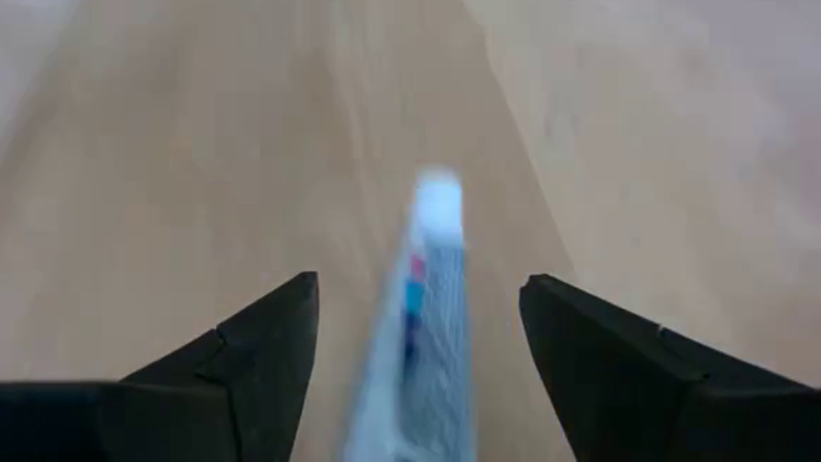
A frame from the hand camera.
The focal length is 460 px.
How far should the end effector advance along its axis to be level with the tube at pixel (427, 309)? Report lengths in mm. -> Still 29 mm.
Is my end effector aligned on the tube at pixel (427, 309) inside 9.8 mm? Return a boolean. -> False
